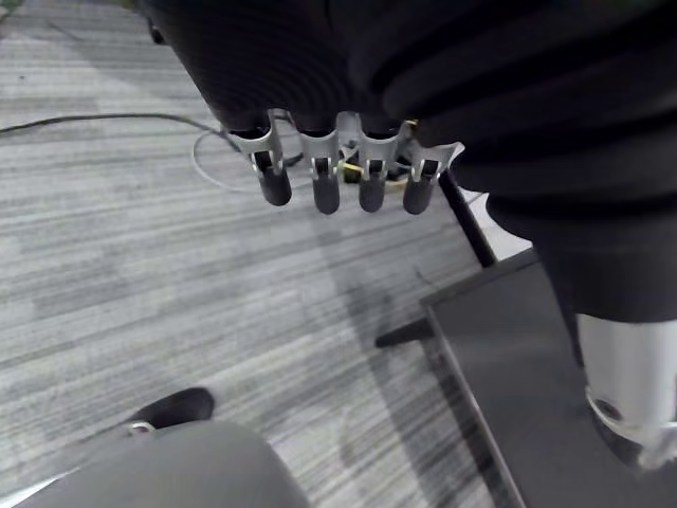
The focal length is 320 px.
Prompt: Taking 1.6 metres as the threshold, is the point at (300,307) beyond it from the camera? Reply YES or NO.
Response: NO.

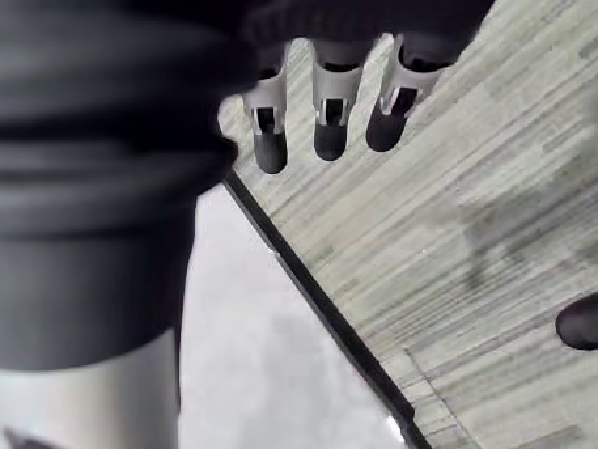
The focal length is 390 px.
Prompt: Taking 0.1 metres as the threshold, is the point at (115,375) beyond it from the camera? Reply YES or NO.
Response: NO.

